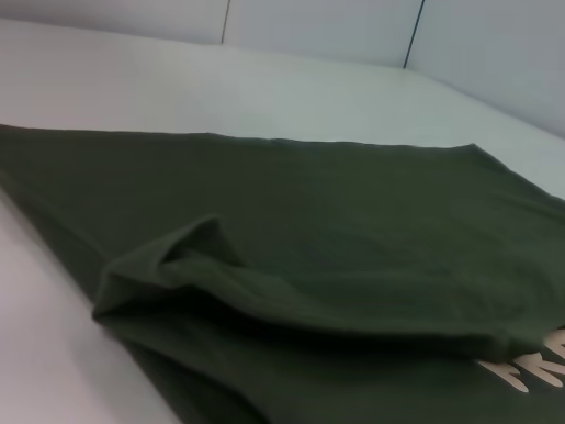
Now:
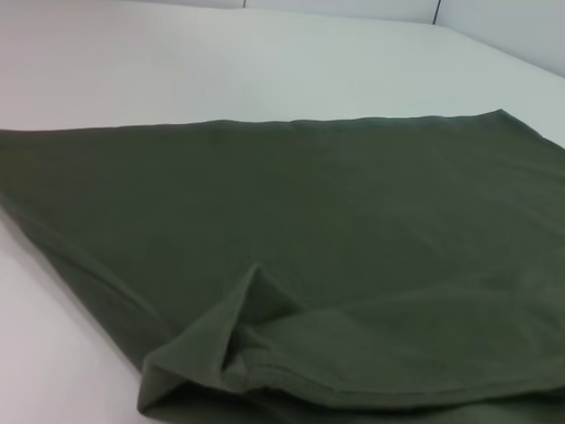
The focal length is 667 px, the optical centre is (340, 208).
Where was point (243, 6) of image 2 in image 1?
[220, 42]
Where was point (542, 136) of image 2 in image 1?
[510, 169]
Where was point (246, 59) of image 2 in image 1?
[225, 88]
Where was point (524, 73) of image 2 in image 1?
[490, 115]
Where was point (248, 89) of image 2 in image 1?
[227, 113]
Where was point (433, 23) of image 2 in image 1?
[404, 68]
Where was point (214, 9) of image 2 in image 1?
[194, 44]
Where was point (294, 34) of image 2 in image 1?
[271, 70]
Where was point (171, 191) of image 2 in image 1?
[153, 193]
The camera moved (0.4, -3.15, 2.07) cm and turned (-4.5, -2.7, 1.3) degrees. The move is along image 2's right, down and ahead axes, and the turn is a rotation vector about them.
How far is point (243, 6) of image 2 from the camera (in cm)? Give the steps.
In image 1: (220, 42)
Lens distortion: small
With the camera's turn undone = (220, 42) rotated by (4.5, 2.7, -1.3) degrees = (245, -11)
Parallax in y = -11 - 6 = -17 px
Pixels from centre = -11 - 208 = -219 px
Depth = (focal length * move down - pixels from centre * move ahead) / parallax = (667 * (-3.15) - (-219) * 2.07) / (-17) = (-2101.05 - (-453.33)) / (-17) = -1647.72 / (-17) = 96.9 cm
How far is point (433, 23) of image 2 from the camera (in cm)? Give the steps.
In image 1: (404, 68)
Lens distortion: small
With the camera's turn undone = (404, 68) rotated by (4.5, 2.7, -1.3) degrees = (434, 9)
Parallax in y = 9 - 23 = -14 px
Pixels from centre = 9 - 208 = -199 px
Depth = (focal length * move down - pixels from centre * move ahead) / parallax = (667 * (-3.15) - (-199) * 2.07) / (-14) = (-2101.05 - (-411.93)) / (-14) = -1689.12 / (-14) = 120.7 cm
